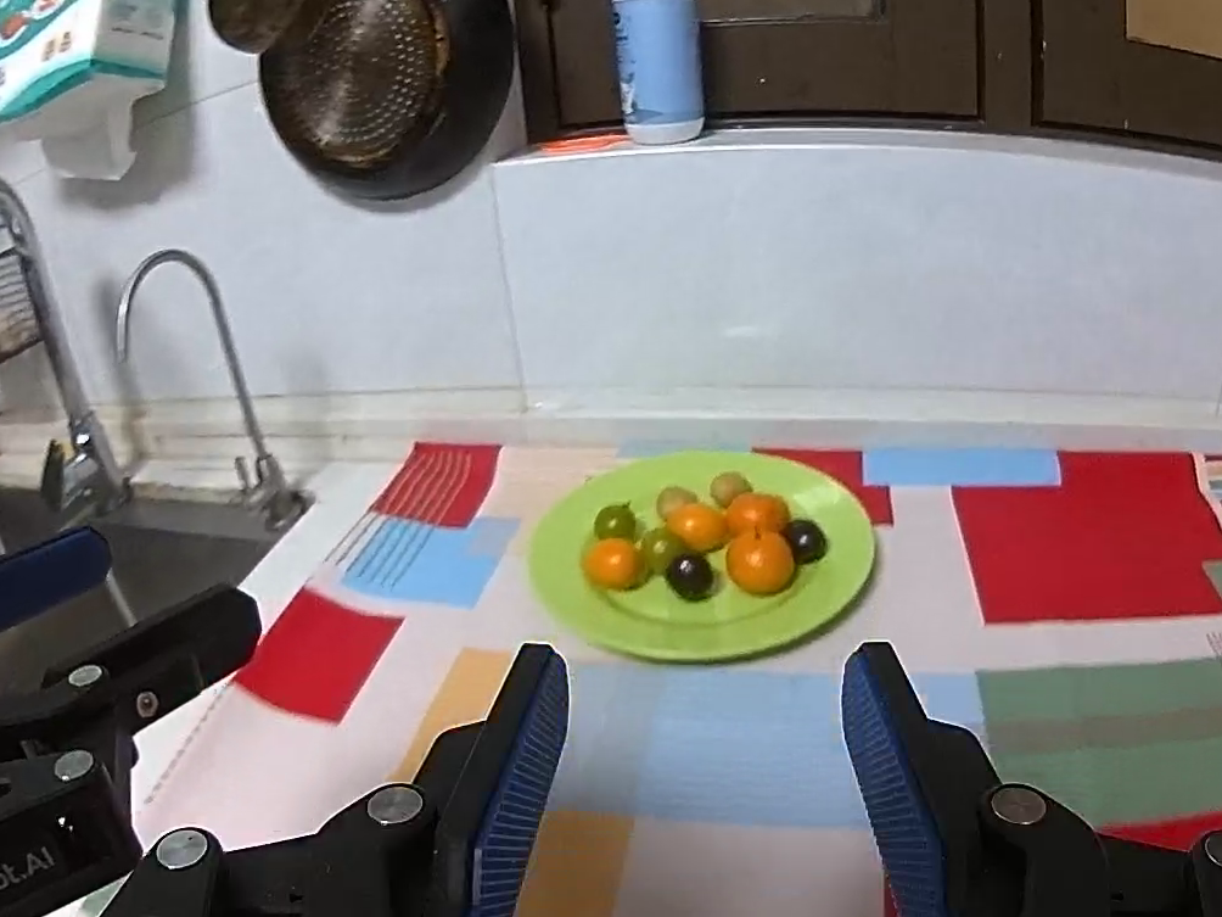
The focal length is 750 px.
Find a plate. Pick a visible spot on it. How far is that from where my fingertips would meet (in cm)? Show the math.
Where the fingertips would meet: at (711, 667), depth ≈ 12.9 cm
Plate: at (823, 598), depth ≈ 42.2 cm
Forward = object depth - fingertip depth = 42.2 - 12.9 = 29.3 cm
Right of the fingertips ≈ 6.7 cm
Down from the fingertips ≈ 4.3 cm
Straight-line distance = sqrt(forward^2 + right^2 + down^2) = sqrt(29.3^2 + 6.7^2 + 4.3^2) = 30.4 cm
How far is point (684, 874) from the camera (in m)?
0.288
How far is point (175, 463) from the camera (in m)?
0.662
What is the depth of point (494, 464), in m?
0.593
